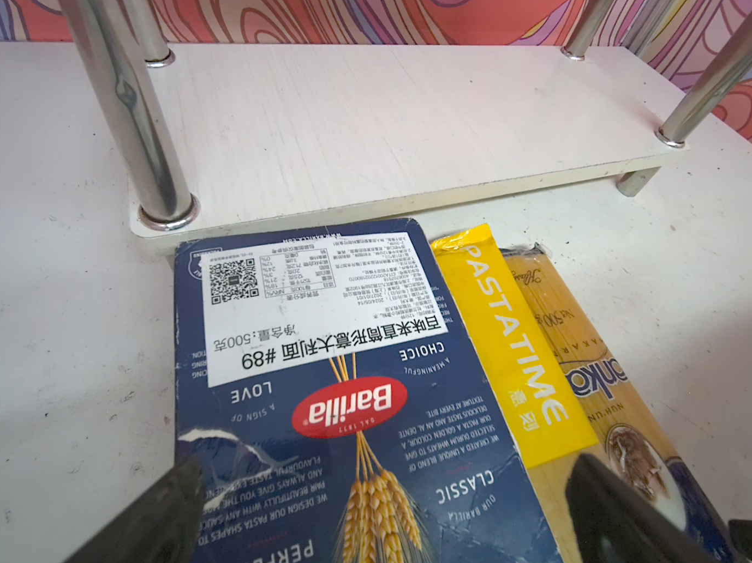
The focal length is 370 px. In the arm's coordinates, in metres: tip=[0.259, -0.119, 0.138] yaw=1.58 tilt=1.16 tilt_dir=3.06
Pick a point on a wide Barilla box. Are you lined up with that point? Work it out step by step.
Wide Barilla box: at (339, 431)
Where the gripper would land, going straight down: (353, 513)
Error right in the picture ≈ -0.008 m
Error up in the picture ≈ 0.027 m
Picture right, in the arm's axes = (cos(yaw), sin(yaw)) = (cos(1.58), sin(1.58)) = (-0.009, 1.000)
Picture up, in the arm's axes = (-sin(yaw), cos(yaw)) = (-1.000, -0.009)
Move = error right × picture right + error up × picture up = -0.008 × (-0.009, 1.000) + 0.027 × (-1.000, -0.009) = (-0.027, -0.008) m
New position = tip + move = (0.259, -0.119) + (-0.027, -0.008) = (0.232, -0.127) m
Length of the move = √((-0.027)² + (-0.008)²) = 0.028 m
Lined up (within 0.02 m)? 0.028 ≥ 0.02, so no
